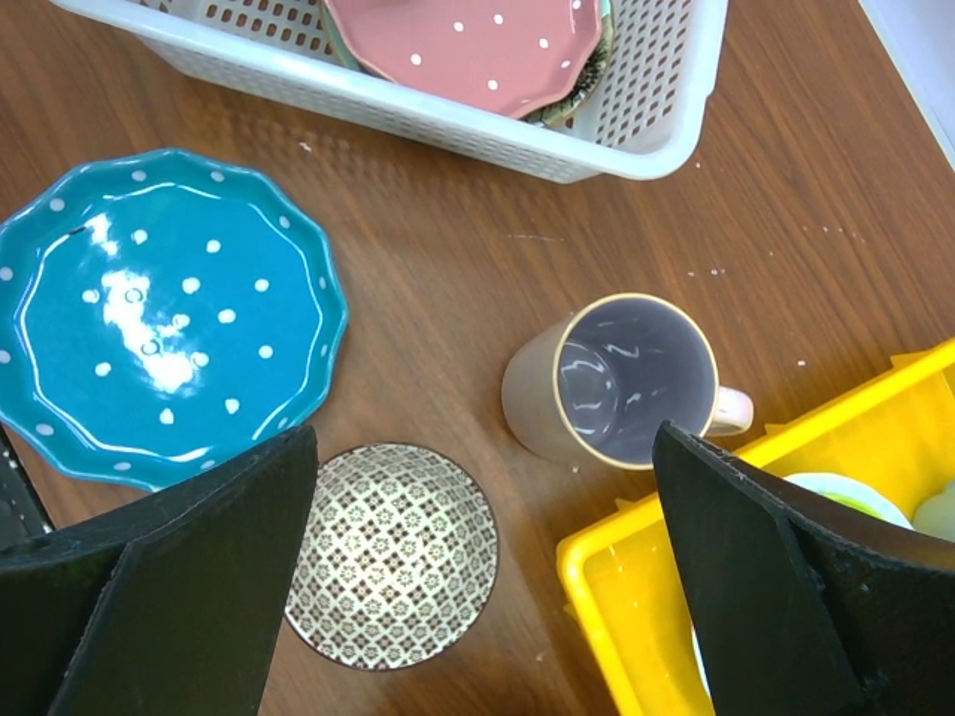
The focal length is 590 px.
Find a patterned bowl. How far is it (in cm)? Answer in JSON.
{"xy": [396, 573], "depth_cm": 30.5}
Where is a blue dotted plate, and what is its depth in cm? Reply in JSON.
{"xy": [173, 312], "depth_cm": 34.6}
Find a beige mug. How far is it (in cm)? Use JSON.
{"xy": [591, 388], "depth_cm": 38.9}
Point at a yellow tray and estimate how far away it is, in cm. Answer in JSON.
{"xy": [887, 433], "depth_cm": 44.0}
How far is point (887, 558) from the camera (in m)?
0.064
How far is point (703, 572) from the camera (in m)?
0.115
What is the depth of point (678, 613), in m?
0.390
